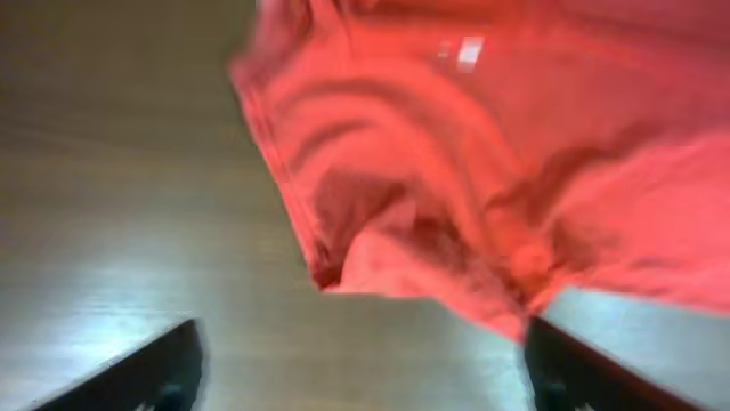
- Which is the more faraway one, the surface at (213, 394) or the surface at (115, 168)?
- The surface at (213, 394)
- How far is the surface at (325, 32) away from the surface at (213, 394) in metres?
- 0.343 m
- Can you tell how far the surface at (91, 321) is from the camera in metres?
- 0.332 m
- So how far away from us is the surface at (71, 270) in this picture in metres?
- 0.320 m
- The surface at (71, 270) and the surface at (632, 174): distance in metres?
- 0.496 m
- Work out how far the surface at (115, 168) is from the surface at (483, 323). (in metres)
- 0.336 m
